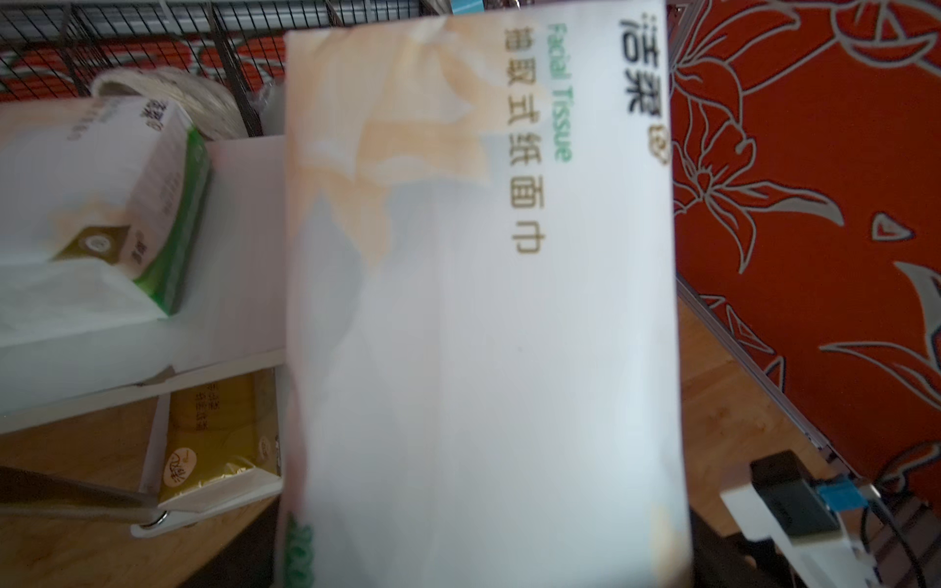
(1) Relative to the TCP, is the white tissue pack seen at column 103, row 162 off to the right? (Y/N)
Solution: N
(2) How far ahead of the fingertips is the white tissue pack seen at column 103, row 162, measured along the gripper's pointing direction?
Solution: 11.3 centimetres more.
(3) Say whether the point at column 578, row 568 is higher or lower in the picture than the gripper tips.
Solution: In the picture, the point at column 578, row 568 appears lower than the gripper tips.
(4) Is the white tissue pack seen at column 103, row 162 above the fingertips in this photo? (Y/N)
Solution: Y.
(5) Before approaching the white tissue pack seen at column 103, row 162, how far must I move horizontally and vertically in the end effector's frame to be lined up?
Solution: Shift 18.9 centimetres to the left and 6.5 centimetres up.
